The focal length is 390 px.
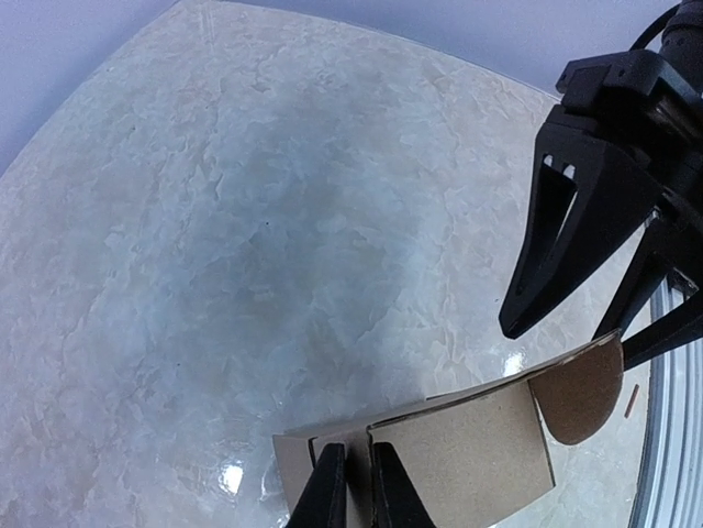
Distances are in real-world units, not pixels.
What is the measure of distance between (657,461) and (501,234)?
269 mm

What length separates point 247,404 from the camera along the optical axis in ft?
0.80

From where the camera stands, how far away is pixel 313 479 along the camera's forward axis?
0.246ft

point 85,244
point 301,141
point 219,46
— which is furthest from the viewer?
point 219,46

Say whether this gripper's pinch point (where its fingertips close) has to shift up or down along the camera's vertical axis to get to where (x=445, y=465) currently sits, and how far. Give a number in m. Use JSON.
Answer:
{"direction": "down", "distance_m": 0.027}

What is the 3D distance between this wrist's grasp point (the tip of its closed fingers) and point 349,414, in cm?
16.4

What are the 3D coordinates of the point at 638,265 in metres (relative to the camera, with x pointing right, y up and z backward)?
(0.125, 0.000, -0.138)

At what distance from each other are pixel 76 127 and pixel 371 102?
0.33 meters

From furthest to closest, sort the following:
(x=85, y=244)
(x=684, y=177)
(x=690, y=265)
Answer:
(x=85, y=244), (x=690, y=265), (x=684, y=177)

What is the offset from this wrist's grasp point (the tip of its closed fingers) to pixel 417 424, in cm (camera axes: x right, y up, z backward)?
(2.4, -1.0, -4.4)

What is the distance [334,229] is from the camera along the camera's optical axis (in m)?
0.31

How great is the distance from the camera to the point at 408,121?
37.9 centimetres

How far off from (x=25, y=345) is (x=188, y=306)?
0.503 feet

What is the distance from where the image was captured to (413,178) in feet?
1.13

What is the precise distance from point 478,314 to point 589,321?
0.12 metres

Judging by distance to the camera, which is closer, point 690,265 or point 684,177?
point 684,177

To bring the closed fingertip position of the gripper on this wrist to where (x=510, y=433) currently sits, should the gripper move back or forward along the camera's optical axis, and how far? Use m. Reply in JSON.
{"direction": "forward", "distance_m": 0.056}

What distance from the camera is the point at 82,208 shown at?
292mm

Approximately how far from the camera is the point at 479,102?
41.2 cm

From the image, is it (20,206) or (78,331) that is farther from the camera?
(20,206)

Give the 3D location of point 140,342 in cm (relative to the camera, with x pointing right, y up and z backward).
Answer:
(-15.6, -5.7, -25.1)

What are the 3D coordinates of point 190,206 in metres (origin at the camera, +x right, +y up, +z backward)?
(-0.136, 0.049, -0.305)

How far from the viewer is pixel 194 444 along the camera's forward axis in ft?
0.75

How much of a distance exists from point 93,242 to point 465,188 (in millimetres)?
336

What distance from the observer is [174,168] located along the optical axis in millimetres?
320

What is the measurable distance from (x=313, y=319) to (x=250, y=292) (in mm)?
51
